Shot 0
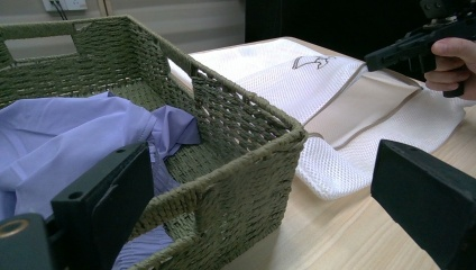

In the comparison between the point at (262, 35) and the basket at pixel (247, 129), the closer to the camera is the basket at pixel (247, 129).
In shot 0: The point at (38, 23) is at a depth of 33.5 centimeters.
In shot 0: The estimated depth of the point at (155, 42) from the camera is 32.7 centimeters.
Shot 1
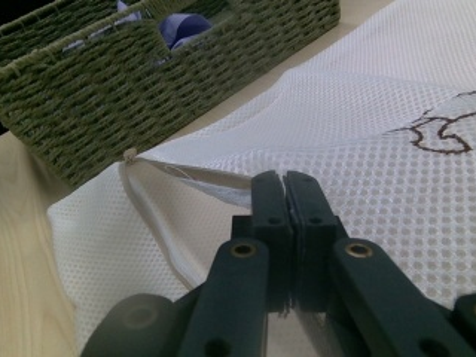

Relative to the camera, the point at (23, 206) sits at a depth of 33.7 centimeters.
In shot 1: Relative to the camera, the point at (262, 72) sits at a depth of 37.0 centimeters.
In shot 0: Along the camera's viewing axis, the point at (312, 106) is 40.4 centimeters out.
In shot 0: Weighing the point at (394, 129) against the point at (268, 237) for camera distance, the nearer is the point at (268, 237).
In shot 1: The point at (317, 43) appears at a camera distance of 38.6 centimeters.
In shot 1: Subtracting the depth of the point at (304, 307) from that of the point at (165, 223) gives 15.6 centimeters.
